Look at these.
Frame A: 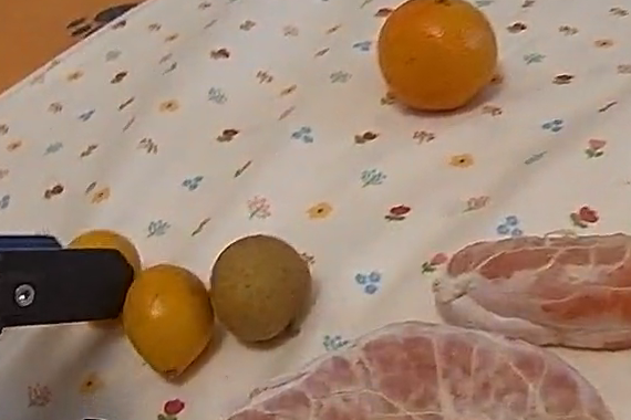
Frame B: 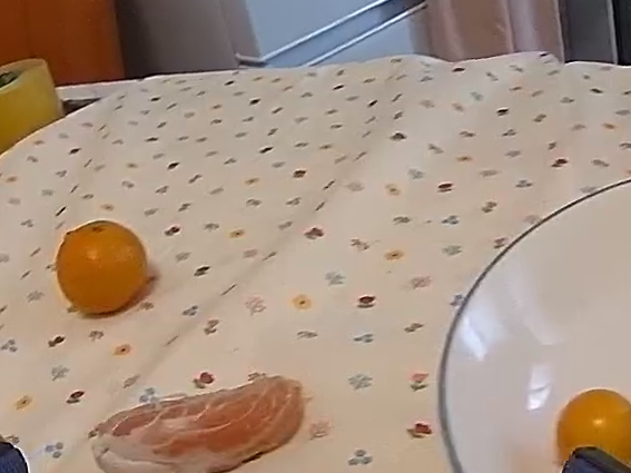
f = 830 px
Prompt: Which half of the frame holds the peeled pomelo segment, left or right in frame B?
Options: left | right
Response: left

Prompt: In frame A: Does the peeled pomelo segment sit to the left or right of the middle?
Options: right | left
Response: right

